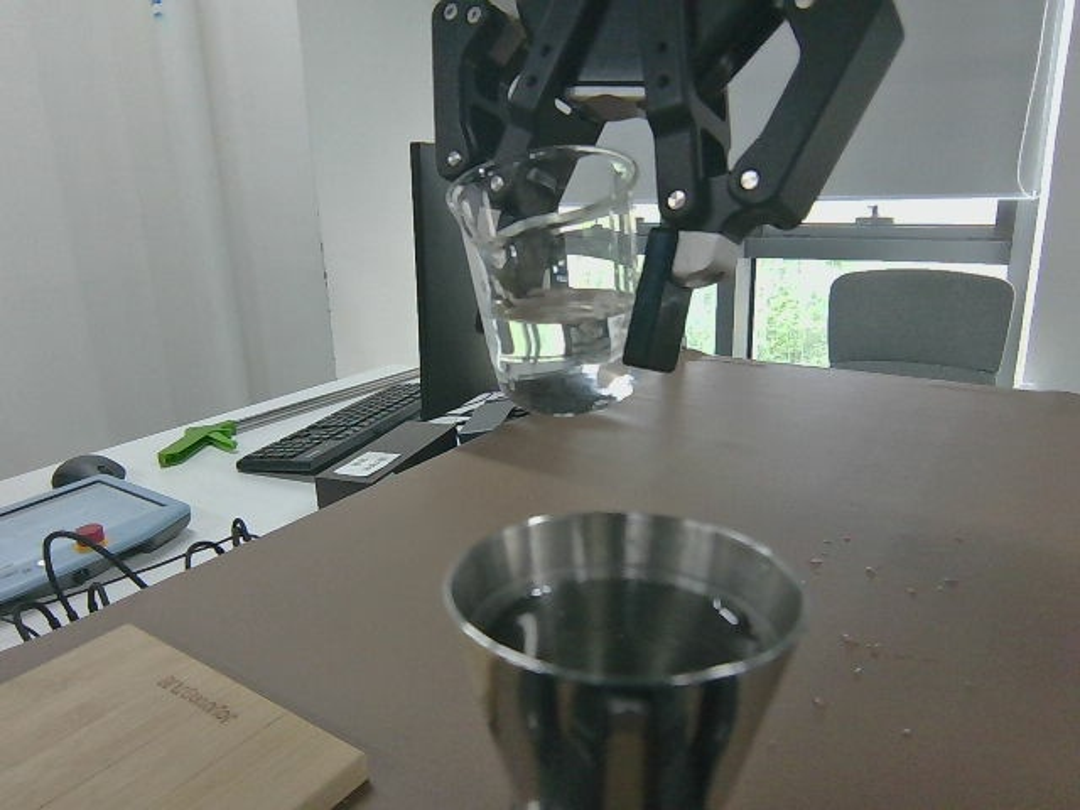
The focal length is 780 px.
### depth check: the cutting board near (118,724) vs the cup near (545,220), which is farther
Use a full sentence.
In terms of distance to the camera, between the cutting board near (118,724) and the cup near (545,220) the larger belongs to the cutting board.

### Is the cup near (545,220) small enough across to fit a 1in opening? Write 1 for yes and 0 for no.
0

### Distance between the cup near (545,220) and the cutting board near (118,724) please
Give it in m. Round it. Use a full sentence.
The Euclidean distance from the cup near (545,220) to the cutting board near (118,724) measures 0.40m.

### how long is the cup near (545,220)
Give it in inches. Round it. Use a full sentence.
The object referred to as the cup near (545,220) is roughly 3in long.

